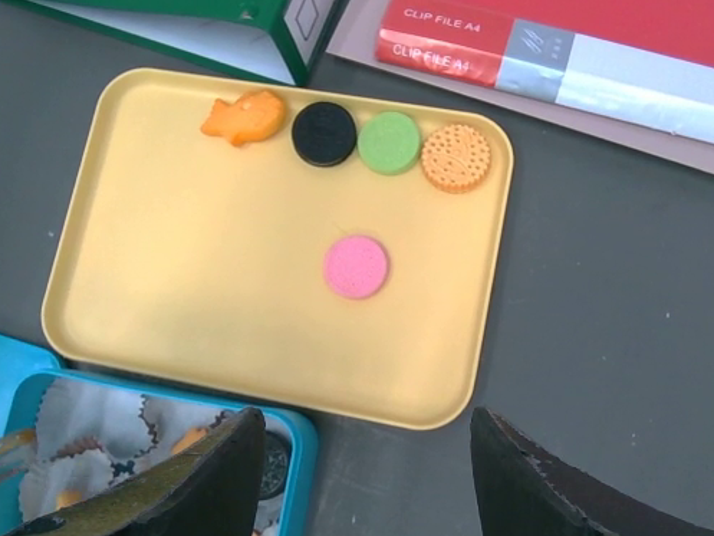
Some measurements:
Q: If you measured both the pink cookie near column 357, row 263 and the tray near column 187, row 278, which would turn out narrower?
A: pink cookie
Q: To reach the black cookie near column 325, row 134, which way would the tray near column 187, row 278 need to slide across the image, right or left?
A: right
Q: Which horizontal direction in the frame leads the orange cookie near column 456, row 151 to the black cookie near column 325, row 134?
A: left
